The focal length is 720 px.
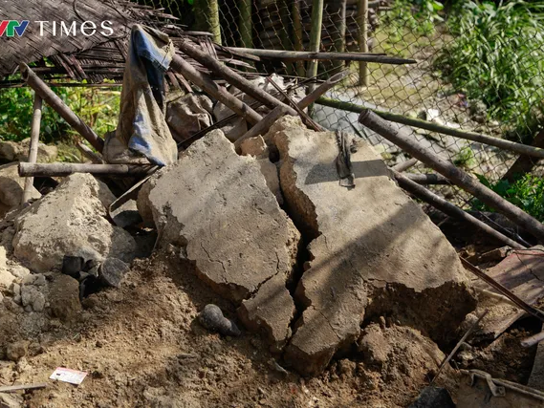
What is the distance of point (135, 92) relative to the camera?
13.1 ft

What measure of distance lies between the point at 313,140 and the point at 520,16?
18.9 ft

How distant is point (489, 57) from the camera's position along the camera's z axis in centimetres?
771

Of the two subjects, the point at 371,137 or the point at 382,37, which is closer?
the point at 371,137

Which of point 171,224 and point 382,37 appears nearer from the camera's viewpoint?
point 171,224

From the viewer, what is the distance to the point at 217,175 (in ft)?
11.5

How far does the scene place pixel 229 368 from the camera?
301cm

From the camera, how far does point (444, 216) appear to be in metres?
4.35

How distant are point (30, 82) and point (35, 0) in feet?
3.26

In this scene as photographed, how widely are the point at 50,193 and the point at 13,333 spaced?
2.76 ft

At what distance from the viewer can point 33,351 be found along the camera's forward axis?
3.04m

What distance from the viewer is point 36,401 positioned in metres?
2.77

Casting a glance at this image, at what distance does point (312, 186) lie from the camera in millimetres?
3434

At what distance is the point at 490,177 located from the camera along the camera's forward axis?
630 centimetres

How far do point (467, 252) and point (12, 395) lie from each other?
2.54 metres

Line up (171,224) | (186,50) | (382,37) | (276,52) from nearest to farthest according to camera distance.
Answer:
(171,224), (186,50), (276,52), (382,37)

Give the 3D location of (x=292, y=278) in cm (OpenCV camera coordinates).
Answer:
(9, 34, 327)

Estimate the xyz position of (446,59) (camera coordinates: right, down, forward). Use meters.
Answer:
(2.00, -1.66, 8.22)

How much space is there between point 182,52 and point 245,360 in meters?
2.39

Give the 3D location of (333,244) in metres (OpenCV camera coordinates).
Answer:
(0.28, 0.18, 3.27)

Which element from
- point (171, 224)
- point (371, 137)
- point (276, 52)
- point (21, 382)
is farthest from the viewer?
point (371, 137)

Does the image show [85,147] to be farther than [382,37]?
No

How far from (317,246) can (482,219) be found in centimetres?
151
